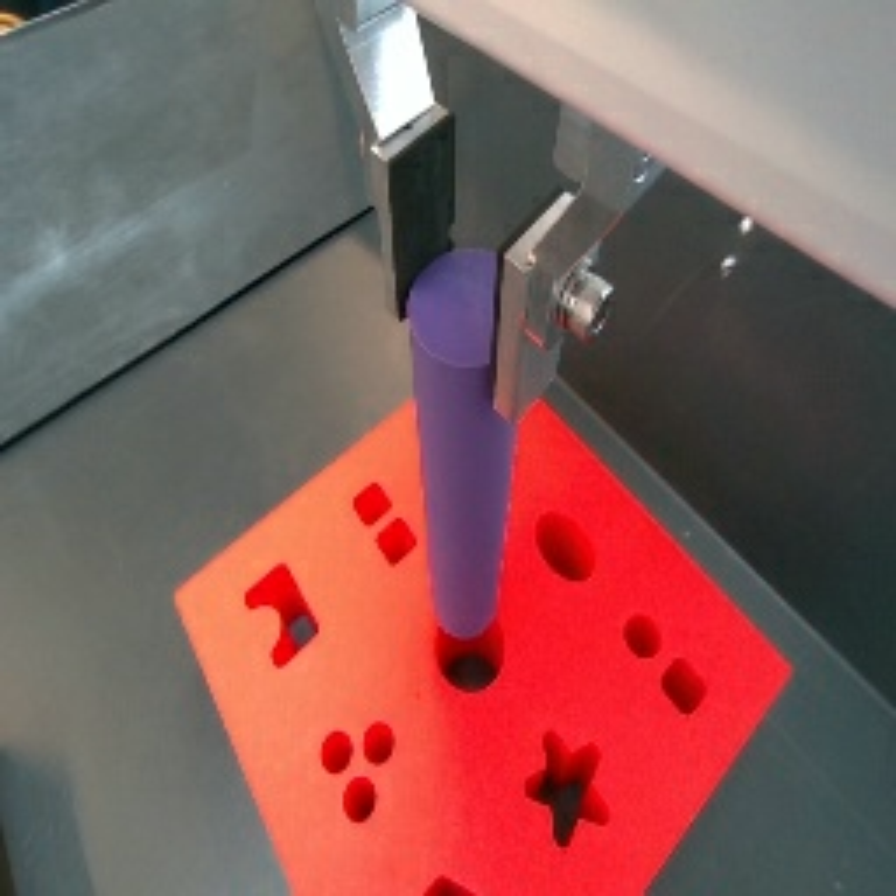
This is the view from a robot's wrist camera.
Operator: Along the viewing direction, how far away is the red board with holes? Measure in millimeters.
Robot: 252
